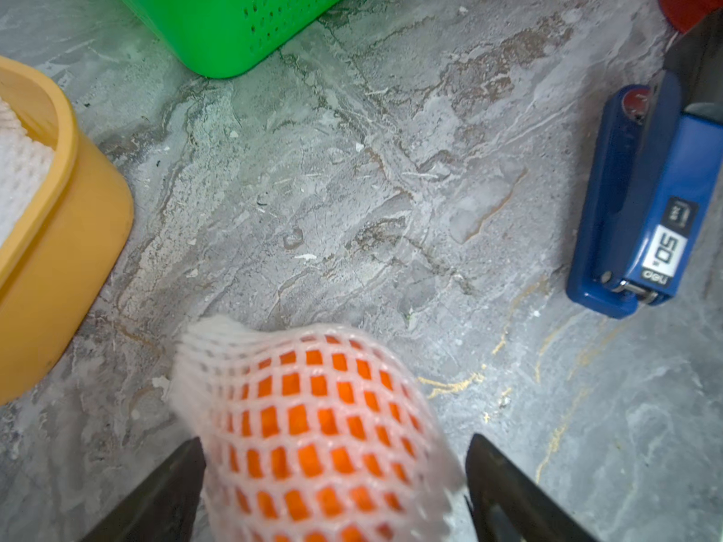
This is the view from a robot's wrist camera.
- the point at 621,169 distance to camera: 19 centimeters
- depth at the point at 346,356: 11 centimeters
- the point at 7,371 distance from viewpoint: 12 centimeters
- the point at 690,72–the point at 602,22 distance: 11 centimeters
